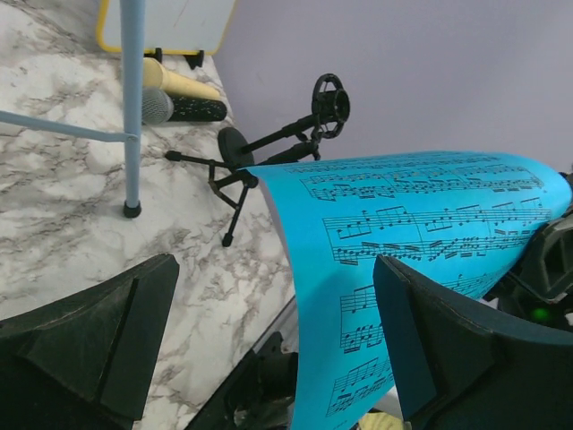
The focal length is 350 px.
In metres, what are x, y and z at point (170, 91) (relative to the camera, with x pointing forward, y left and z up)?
(0.520, 0.177, 0.190)

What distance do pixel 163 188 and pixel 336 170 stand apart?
1.167 feet

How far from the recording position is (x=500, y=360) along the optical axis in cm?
6.1

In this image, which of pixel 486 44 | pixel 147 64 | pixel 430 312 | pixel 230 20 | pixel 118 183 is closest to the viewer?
pixel 430 312

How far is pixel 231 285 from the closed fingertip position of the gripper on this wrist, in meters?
0.436

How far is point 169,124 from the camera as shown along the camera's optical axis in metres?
0.548

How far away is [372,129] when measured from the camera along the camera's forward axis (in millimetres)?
718

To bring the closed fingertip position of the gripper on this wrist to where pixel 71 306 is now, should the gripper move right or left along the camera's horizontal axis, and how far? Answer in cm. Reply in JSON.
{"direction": "left", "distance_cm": 4.9}

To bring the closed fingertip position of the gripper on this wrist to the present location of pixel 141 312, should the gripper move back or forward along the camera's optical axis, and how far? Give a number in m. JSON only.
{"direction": "back", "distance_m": 0.034}

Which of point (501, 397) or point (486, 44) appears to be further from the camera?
point (486, 44)

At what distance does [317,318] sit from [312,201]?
0.056 metres

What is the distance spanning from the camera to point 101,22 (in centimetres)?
40.9

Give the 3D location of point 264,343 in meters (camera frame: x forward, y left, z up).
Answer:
(0.593, 0.042, -0.210)

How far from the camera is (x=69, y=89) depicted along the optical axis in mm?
396

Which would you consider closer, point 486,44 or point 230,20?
point 486,44

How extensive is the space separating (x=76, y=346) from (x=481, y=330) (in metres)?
0.089

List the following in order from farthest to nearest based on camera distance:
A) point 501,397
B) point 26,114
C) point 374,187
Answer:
point 26,114 > point 374,187 > point 501,397

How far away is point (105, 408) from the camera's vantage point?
9.3cm

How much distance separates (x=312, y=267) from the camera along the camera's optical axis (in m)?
0.153

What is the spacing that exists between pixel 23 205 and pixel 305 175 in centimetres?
27.4

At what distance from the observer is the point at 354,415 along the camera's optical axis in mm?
185

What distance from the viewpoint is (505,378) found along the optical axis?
0.060m

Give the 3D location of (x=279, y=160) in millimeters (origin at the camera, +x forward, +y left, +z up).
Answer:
(543, 15, 90)

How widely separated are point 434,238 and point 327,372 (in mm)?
86

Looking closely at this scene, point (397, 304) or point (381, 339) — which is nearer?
point (397, 304)

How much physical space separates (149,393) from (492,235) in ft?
1.174

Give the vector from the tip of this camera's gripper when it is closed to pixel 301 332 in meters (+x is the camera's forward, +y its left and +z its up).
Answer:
(0.000, -0.012, -0.029)
